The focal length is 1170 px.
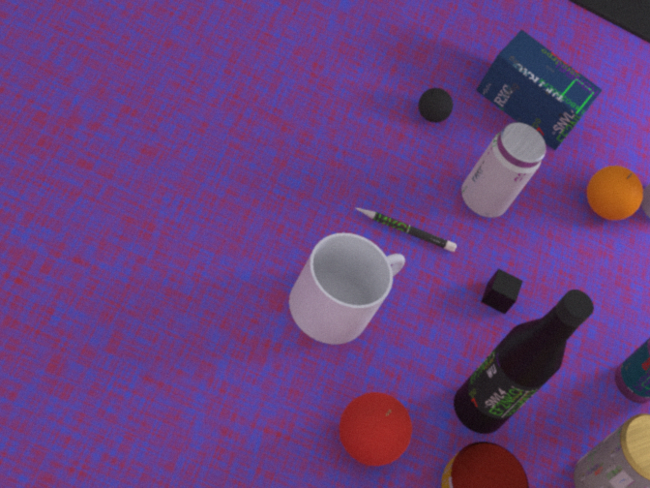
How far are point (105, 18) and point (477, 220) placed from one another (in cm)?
49.9

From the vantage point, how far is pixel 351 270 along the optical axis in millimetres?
1273

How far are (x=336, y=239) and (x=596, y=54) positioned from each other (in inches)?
23.39

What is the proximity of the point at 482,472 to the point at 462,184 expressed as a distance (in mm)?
382

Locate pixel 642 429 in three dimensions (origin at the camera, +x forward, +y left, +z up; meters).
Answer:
(1.165, -0.318, -0.185)

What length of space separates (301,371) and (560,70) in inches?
21.24

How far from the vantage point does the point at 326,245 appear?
4.025 ft

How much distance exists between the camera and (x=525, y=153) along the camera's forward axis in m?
1.310

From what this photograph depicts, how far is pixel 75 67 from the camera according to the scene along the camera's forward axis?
4.388 ft

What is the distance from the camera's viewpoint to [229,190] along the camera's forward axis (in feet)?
4.296

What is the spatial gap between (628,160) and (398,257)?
0.443 m

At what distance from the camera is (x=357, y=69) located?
4.811 ft

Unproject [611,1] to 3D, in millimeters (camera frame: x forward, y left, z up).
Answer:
(1674, -412, 348)

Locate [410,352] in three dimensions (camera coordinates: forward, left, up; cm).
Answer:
(126.5, -9.2, -11.8)

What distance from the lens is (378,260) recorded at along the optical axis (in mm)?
1232

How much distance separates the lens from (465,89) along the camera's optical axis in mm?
1504

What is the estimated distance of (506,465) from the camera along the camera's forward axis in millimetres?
1185
